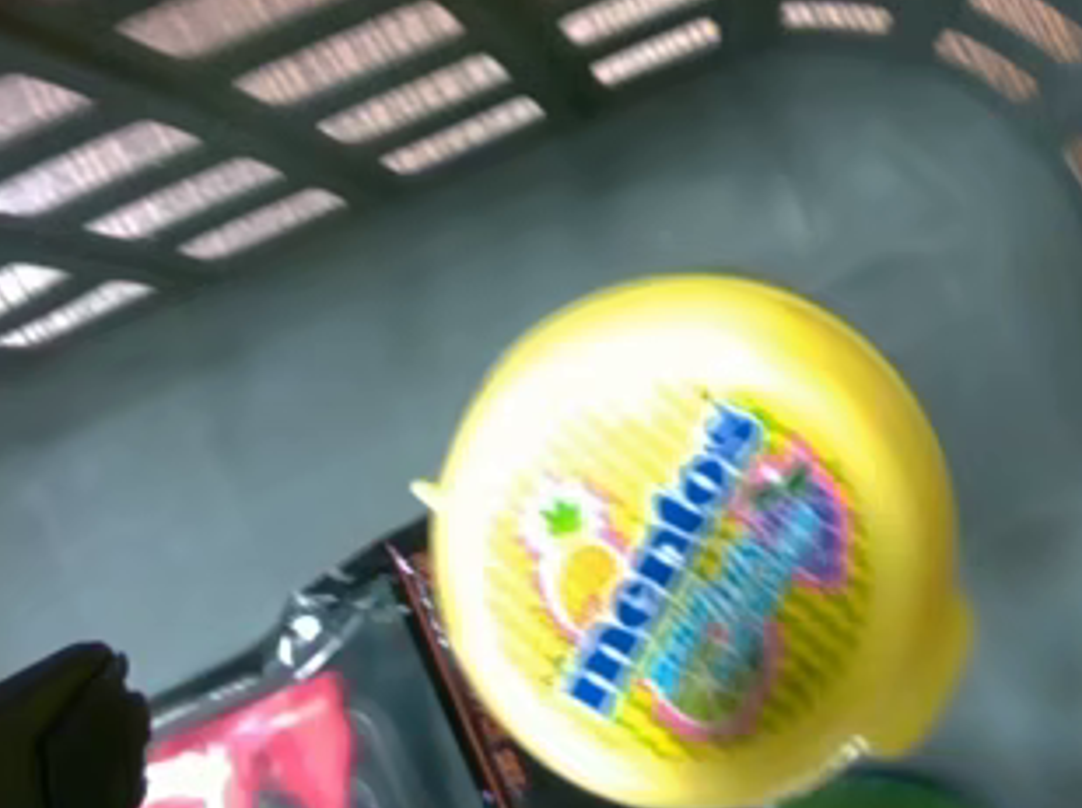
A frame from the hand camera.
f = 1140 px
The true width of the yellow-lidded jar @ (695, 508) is 2.1 inches.
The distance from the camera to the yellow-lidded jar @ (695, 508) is 4.4 inches.
